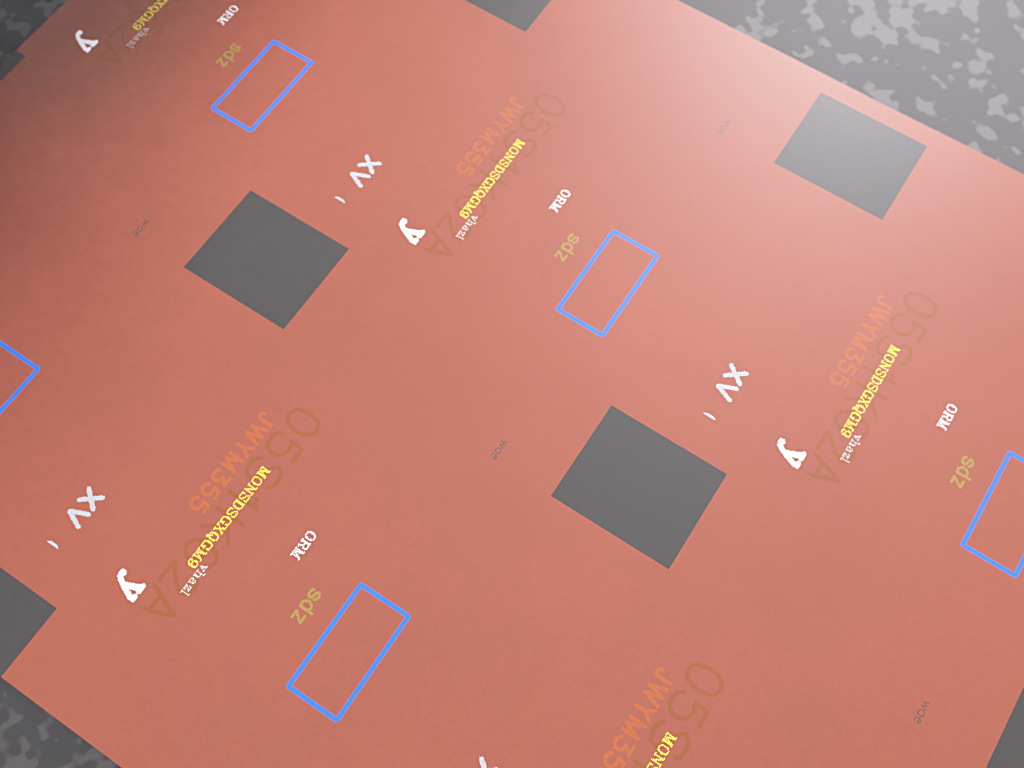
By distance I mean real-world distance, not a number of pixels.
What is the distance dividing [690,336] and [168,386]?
88mm

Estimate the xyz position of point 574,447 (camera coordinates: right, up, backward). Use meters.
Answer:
(0.010, -0.010, -0.190)

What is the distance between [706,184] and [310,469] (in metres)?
0.087

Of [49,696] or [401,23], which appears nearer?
[49,696]

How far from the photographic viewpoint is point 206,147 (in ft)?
0.697

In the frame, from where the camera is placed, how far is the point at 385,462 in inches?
7.43

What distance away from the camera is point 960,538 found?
18.4 centimetres

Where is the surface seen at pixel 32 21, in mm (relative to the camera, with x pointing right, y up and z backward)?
(-102, 77, -248)

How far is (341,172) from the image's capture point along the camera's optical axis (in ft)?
0.691

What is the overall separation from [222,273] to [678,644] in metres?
0.099

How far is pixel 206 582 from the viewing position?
18.1cm

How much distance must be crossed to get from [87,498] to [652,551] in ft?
0.298

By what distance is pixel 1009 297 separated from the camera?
0.661ft

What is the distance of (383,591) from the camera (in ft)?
0.592

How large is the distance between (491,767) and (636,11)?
0.143m

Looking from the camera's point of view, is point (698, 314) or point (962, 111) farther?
point (962, 111)

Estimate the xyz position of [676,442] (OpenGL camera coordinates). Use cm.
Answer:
(2.7, -1.0, -19.1)

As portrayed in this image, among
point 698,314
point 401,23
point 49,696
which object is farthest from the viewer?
point 401,23

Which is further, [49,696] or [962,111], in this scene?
[962,111]

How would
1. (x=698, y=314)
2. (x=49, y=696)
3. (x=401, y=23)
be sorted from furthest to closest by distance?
(x=401, y=23) → (x=698, y=314) → (x=49, y=696)

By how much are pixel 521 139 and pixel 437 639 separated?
0.092 metres

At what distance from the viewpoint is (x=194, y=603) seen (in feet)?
0.589

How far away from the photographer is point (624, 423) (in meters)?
0.192
